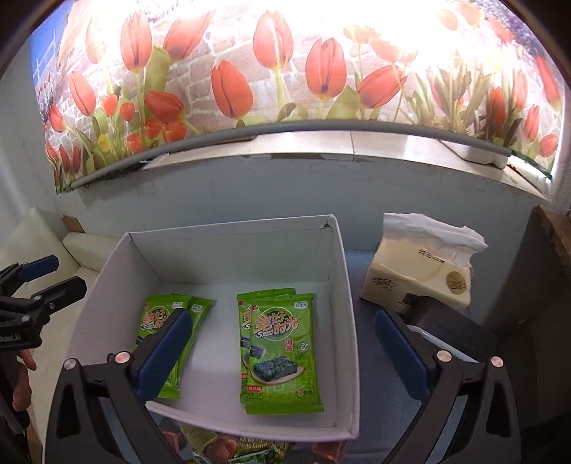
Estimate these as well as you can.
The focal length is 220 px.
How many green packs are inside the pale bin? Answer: There are two green packs inside the bin.
How far is the tissue pack at column 424, row 260 from where the picture was taken, in centimeters? Answer: roughly 21.3 cm
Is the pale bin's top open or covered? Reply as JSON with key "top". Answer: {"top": "open"}
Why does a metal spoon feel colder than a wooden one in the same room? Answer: Metal conducts heat away from your hand faster than wood does.
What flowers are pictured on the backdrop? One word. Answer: Tulips
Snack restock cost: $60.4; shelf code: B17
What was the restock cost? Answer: $60.4
